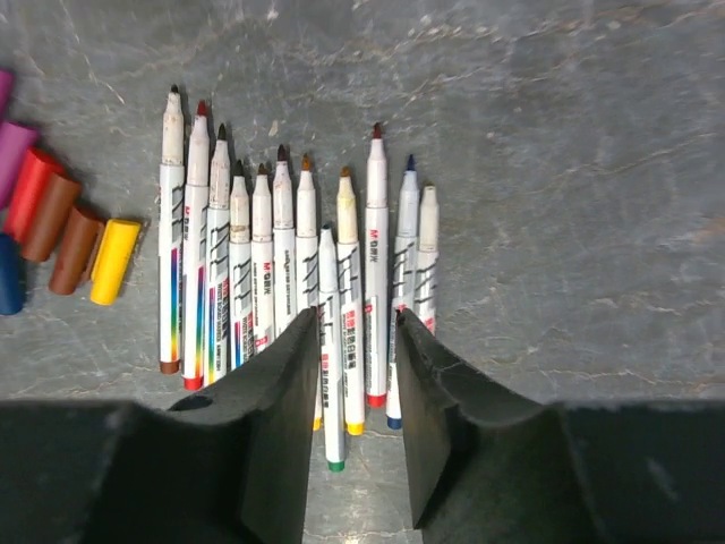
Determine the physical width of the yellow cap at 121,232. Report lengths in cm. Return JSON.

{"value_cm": 1.3}

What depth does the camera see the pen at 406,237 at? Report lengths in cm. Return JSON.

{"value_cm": 19.9}

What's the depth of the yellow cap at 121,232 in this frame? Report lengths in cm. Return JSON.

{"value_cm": 19.3}

